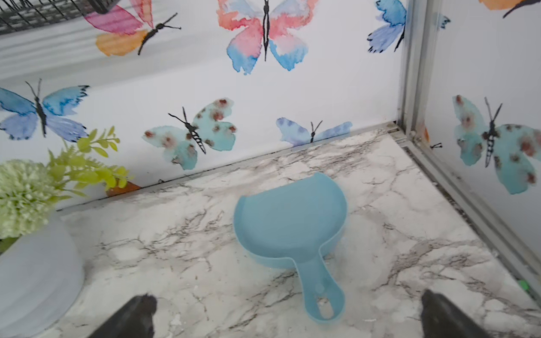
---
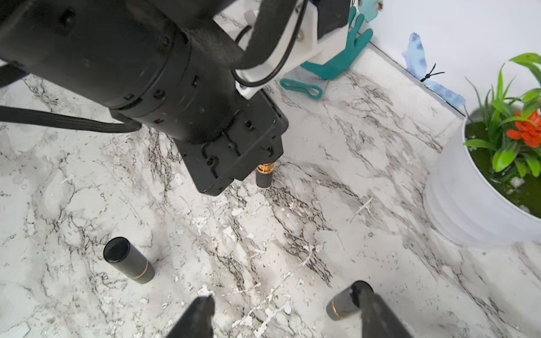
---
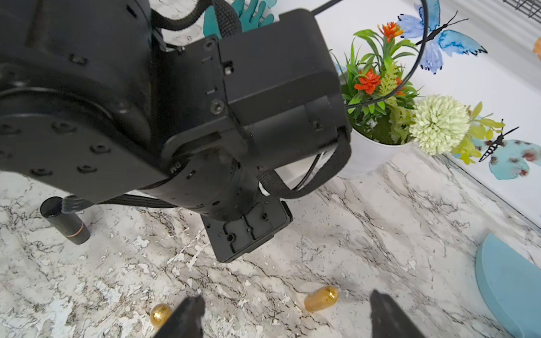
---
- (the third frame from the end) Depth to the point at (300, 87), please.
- 458 millimeters
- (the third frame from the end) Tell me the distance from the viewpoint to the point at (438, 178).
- 397 millimeters
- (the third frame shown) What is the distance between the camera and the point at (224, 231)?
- 232 millimeters
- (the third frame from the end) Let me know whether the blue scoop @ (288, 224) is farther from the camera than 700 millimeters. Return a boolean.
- false
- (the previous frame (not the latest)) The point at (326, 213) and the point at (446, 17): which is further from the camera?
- the point at (446, 17)
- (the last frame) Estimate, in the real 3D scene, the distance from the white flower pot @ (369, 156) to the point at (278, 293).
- 193 millimeters
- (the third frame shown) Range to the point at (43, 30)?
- 74 millimeters
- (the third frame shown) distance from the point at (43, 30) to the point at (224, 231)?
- 178 millimeters
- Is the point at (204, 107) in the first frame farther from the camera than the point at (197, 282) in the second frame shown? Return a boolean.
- true
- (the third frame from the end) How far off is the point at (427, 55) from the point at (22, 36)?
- 550 millimeters
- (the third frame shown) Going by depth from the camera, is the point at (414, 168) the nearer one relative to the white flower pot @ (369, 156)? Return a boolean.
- false
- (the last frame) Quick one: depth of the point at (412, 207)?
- 450 millimeters
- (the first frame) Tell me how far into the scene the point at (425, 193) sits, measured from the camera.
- 374 millimeters
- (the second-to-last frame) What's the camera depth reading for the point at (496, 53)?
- 394 millimeters
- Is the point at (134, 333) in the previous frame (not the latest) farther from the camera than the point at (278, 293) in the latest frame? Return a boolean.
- false
